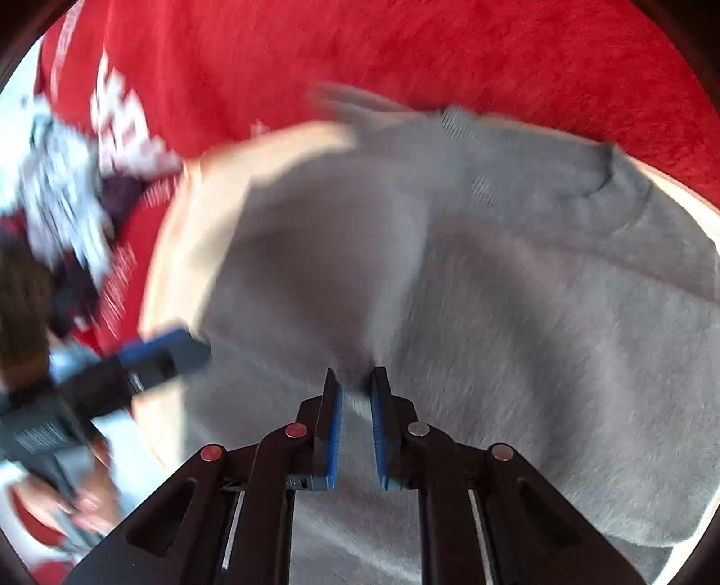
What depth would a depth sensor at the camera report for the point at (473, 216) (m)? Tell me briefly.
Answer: 0.15 m, roughly.
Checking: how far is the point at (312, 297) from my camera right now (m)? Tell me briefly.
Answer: 0.18 m from the camera.
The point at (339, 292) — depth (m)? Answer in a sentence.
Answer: That's 0.18 m.
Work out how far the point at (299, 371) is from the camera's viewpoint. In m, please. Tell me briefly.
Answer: Approximately 0.17 m.
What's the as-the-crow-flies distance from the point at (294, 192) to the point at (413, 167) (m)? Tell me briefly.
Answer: About 0.10 m apart.
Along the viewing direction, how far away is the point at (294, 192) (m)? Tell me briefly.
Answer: Approximately 0.21 m.
